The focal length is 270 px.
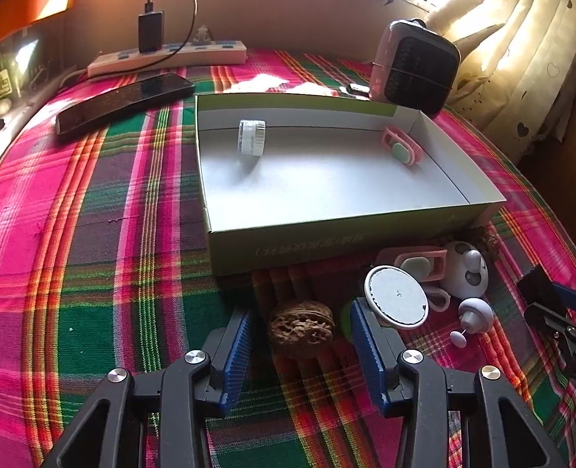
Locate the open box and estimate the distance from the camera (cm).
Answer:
[346,219], 12.7 cm

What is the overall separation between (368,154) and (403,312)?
170mm

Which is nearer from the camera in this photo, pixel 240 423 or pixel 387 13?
pixel 240 423

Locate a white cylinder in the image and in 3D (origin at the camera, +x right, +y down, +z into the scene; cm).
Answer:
(252, 137), at (-2.6, -6.8, 18.3)

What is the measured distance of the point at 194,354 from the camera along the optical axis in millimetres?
79

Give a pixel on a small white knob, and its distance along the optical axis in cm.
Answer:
(476, 313), 12.5 cm

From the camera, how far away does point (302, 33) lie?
45.9 centimetres

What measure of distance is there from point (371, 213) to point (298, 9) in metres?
0.534

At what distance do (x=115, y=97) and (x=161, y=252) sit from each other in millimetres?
219

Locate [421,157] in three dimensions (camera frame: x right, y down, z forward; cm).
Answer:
(13.2, -7.6, 23.8)

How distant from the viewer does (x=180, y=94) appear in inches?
9.89

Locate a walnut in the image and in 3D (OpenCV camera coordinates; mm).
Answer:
(300, 327), at (5, 38, 105)

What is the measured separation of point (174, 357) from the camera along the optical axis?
10.7 cm

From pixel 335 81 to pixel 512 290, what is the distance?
0.374 metres

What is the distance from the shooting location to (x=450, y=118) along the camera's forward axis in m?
0.406

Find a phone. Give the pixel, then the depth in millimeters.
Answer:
[124, 103], 217 millimeters

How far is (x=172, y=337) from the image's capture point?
11.3 centimetres

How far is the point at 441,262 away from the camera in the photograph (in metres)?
0.144

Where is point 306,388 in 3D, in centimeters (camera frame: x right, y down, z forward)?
(0.7, 7.0, 10.9)

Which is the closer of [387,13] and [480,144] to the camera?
[480,144]

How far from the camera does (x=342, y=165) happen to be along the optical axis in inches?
8.48

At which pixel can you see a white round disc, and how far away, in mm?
[396,295], 110 mm

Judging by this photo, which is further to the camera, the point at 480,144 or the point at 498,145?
the point at 498,145
